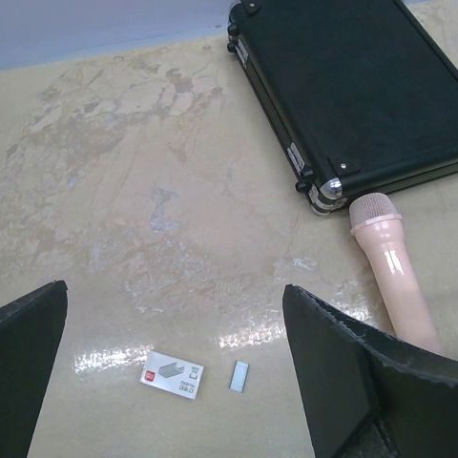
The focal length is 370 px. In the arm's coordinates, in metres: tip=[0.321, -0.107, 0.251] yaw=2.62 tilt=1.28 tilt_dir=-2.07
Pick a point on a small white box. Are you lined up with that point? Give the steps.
Small white box: pixel (171, 374)
Going straight down, the gripper lands at: (201, 359)
Error right in the image ≈ -0.027 m
Error up in the image ≈ -0.015 m
Image right, in the arm's axes = (cos(yaw), sin(yaw)) = (cos(2.62), sin(2.62)) = (-0.867, 0.498)
Image up, in the arm's axes = (-sin(yaw), cos(yaw)) = (-0.498, -0.867)
Move = error right × image right + error up × image up = -0.027 × (-0.867, 0.498) + (-0.015) × (-0.498, -0.867) = (0.031, 0.000) m
New position = tip + move = (0.321, -0.107) + (0.031, 0.000) = (0.352, -0.107) m
Distance to move = √(0.031² + 0.000²) = 0.031 m
Lined up (within 0.02 m)? 0.031 ≥ 0.02, so no
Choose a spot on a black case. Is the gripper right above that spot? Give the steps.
Black case: pixel (370, 109)
Going straight down, the gripper lands at: (201, 359)
Error right in the image ≈ 0.186 m
Error up in the image ≈ 0.243 m
Image right, in the arm's axes = (cos(yaw), sin(yaw)) = (cos(2.62), sin(2.62)) = (-0.867, 0.498)
Image up, in the arm's axes = (-sin(yaw), cos(yaw)) = (-0.498, -0.867)
Move = error right × image right + error up × image up = 0.186 × (-0.867, 0.498) + 0.243 × (-0.498, -0.867) = (-0.282, -0.118) m
New position = tip + move = (0.321, -0.107) + (-0.282, -0.118) = (0.039, -0.225) m
Distance to move = √((-0.282)² + (-0.118)²) = 0.306 m
Lined up (within 0.02 m)? 0.306 ≥ 0.02, so no
